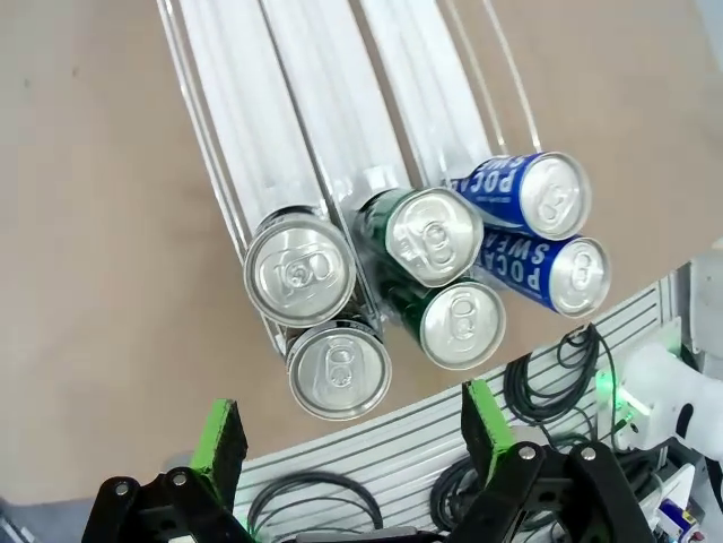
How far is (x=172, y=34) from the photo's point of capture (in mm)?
282

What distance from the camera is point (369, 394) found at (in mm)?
211

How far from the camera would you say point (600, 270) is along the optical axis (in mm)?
231

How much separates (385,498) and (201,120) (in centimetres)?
57.2

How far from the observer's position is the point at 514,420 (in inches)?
22.90

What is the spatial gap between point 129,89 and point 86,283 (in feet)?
0.570

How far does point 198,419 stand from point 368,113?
31.3 centimetres

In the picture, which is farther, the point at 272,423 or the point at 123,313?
the point at 272,423

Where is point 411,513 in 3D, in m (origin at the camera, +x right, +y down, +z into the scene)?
(0.086, 0.385, 0.588)

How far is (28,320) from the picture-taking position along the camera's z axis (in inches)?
11.96

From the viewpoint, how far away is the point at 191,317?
33.2 cm

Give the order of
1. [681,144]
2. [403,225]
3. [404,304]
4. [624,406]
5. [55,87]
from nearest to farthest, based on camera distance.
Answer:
[403,225] → [404,304] → [55,87] → [681,144] → [624,406]

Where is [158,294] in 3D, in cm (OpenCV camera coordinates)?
(-17.2, 1.6, 32.4)

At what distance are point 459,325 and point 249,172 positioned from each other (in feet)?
0.665

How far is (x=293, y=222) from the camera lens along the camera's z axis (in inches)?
7.51

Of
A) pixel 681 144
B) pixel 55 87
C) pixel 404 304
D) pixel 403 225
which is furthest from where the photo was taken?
pixel 681 144

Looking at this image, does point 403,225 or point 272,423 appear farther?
point 272,423

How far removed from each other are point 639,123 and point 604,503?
462 mm

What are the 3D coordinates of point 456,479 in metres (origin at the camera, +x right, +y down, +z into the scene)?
(0.151, 0.311, 0.565)

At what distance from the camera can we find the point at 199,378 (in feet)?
1.125

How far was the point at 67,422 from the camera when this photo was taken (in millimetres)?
328

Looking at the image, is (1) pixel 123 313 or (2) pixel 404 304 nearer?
(2) pixel 404 304

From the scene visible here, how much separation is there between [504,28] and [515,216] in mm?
237
